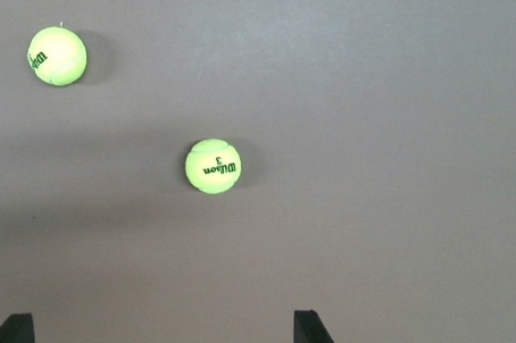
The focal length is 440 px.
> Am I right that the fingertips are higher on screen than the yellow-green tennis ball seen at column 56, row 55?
no
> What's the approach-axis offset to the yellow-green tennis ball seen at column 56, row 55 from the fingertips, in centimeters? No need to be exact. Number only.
35
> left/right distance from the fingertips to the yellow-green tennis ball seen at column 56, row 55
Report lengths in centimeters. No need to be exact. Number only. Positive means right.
-14
